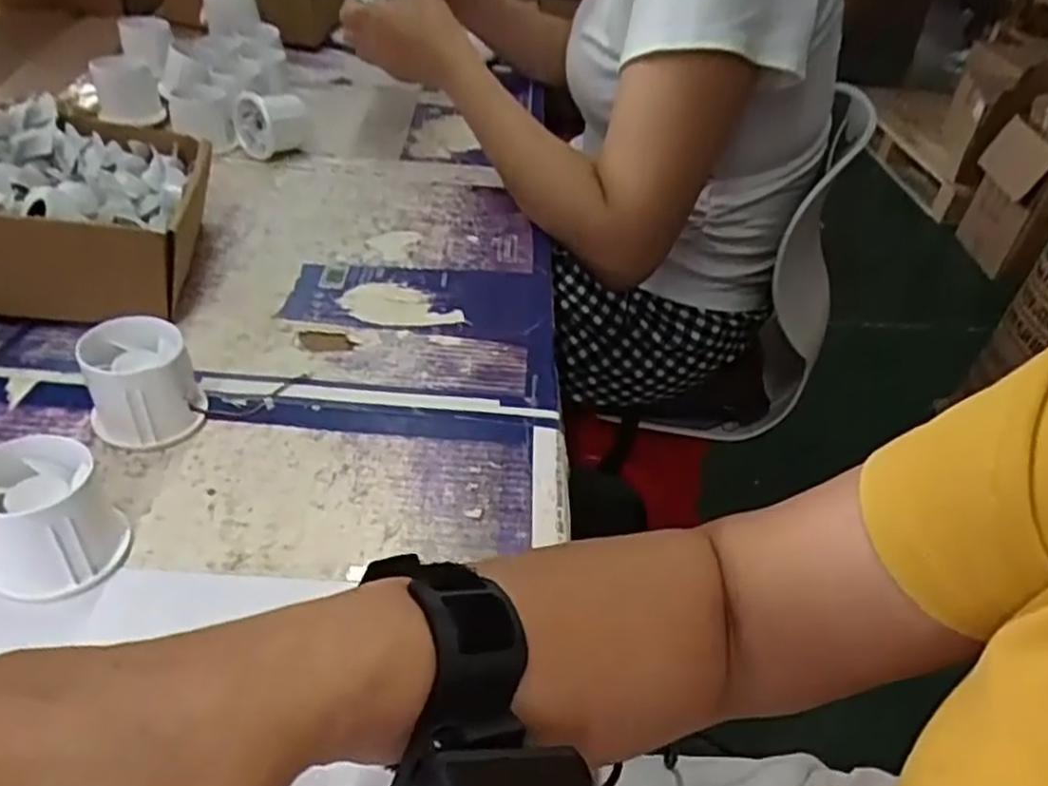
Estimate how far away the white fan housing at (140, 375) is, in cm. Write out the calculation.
Edges: (126, 316), (159, 447)
Physical size ≈ 7.3 cm
Apparent size = √((159 - 126)² + (447 - 316)²) = 135 px
Focal length ≈ 750 px
Depth = focal length · physical size / apparent size = 750 · 7.3 / 135 = 40.6 cm
